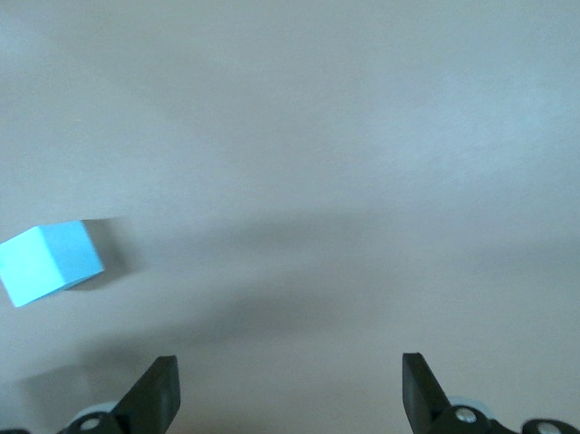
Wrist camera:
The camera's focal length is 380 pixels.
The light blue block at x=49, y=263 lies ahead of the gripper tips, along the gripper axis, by 7.7 inches.
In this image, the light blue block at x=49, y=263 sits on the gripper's left.
